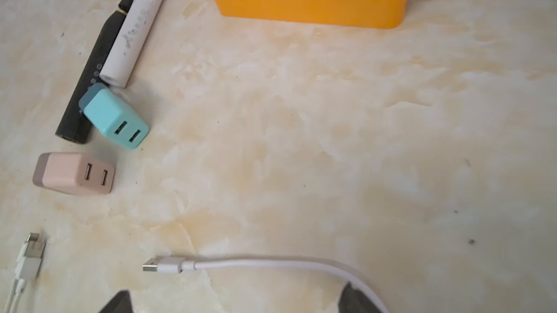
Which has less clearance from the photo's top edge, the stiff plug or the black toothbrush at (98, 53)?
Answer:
The black toothbrush
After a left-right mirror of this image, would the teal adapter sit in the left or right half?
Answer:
Right
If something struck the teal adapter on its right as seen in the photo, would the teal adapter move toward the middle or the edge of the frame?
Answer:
The edge
